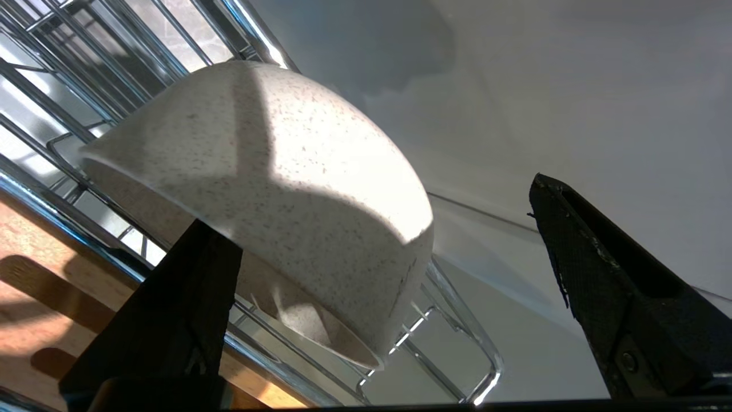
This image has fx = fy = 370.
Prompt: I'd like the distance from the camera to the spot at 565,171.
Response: The spot at 565,171 sits about 21.2 cm away.

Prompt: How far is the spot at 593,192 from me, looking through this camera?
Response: 20.8 cm or so.

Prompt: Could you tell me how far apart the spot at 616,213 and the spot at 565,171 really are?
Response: Estimated: 3.6 cm.

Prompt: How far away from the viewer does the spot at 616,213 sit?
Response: 20.7 cm from the camera.

